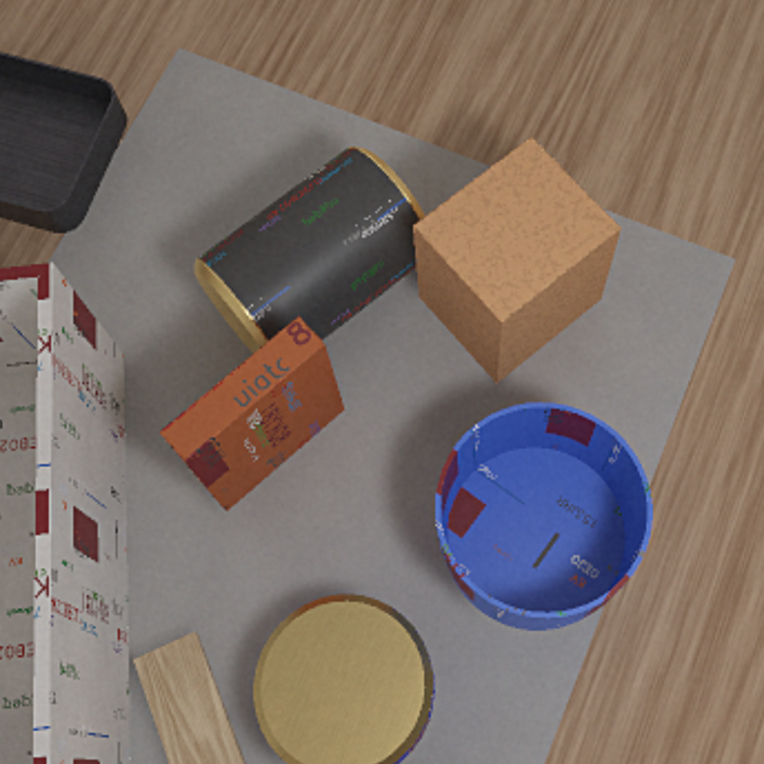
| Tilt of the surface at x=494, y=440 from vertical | 2° |
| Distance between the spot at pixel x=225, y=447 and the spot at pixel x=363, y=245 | 12.7 centimeters |
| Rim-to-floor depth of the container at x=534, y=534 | 6.4 centimeters |
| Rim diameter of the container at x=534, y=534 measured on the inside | 9.6 centimeters |
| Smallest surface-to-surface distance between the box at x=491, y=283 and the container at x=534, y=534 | 3.4 centimeters |
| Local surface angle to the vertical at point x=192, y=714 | 90° |
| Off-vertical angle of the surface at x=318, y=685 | 90° |
